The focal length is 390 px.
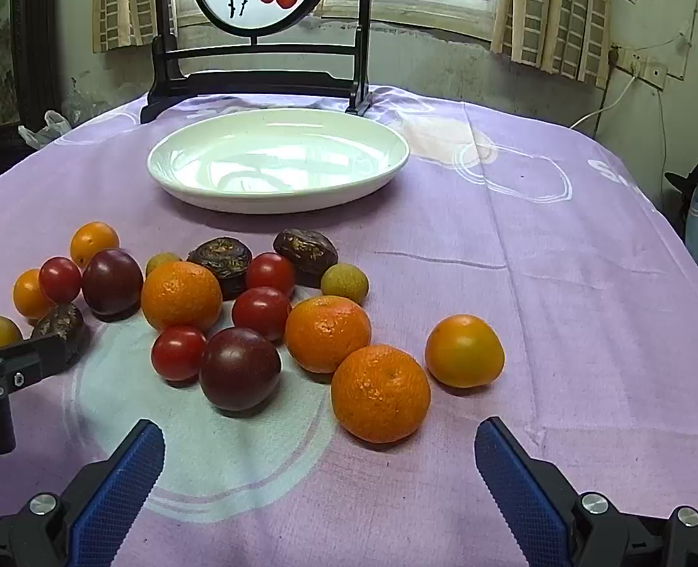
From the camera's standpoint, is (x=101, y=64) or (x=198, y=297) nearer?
(x=198, y=297)

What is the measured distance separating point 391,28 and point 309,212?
965 millimetres

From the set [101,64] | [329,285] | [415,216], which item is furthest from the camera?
[101,64]

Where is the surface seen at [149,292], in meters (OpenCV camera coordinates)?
(-0.105, 0.004, 0.187)

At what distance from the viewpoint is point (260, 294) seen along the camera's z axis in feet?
0.66

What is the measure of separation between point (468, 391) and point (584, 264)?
7.24 inches

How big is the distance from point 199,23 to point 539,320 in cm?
133.6

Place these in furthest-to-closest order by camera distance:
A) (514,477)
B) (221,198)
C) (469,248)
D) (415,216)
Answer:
(415,216), (469,248), (221,198), (514,477)

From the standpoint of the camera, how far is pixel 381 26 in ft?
3.17

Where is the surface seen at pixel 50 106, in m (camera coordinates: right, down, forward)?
(-1.209, -0.773, 1.140)

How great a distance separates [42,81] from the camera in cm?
104.5

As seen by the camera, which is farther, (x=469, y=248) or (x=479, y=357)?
(x=469, y=248)

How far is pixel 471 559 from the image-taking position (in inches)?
4.84

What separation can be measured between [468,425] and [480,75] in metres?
1.12

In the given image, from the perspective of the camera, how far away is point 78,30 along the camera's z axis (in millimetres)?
1033

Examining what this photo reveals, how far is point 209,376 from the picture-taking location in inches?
6.27

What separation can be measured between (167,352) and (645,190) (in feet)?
4.70

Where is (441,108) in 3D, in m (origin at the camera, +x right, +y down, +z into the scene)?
(0.151, -0.282, 0.571)

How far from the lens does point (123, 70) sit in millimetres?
1140

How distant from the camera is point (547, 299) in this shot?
0.25 meters

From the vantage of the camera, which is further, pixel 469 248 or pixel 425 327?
pixel 469 248

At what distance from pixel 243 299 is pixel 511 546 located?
17.9 centimetres

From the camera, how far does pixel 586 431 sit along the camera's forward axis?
0.17 m
